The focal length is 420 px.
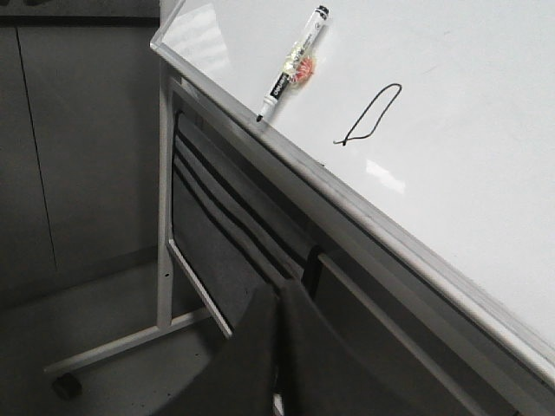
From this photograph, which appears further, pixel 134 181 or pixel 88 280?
pixel 88 280

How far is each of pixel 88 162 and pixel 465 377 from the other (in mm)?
969

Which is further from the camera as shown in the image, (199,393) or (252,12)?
(252,12)

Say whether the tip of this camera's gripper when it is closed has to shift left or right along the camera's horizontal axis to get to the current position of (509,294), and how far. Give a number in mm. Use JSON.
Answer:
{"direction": "right", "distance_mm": 156}

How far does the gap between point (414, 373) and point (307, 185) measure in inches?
8.36

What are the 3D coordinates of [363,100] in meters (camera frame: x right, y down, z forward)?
(0.080, -0.096, 0.411)

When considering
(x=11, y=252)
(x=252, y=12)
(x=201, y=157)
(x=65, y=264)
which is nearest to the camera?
(x=252, y=12)

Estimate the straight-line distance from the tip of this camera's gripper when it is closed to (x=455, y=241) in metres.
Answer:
0.247

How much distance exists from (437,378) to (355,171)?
202 mm

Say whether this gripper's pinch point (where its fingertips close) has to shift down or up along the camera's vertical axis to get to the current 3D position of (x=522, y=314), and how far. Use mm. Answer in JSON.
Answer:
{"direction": "down", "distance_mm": 45}

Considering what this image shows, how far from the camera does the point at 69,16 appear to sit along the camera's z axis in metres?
0.843

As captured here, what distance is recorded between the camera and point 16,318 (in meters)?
1.220

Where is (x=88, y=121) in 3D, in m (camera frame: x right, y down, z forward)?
(-0.447, -0.180, 0.996)

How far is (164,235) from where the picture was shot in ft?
3.090

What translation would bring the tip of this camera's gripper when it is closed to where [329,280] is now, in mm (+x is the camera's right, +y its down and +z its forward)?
(56, 65, 387)

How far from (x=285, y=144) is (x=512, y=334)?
269 millimetres

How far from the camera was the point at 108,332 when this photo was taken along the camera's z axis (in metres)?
1.229

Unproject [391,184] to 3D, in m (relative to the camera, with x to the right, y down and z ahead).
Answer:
(0.096, -0.013, 0.370)

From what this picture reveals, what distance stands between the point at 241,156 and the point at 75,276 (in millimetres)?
900

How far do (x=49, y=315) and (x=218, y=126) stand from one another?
3.172 ft

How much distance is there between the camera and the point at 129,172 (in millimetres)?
1143

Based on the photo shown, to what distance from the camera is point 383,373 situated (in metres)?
0.461

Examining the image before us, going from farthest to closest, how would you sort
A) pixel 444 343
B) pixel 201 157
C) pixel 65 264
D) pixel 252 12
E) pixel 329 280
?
pixel 65 264
pixel 201 157
pixel 252 12
pixel 329 280
pixel 444 343

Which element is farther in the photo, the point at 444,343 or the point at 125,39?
the point at 125,39

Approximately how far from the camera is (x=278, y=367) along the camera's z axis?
94 mm

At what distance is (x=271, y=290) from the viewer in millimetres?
107

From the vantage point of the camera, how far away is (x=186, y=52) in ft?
2.053
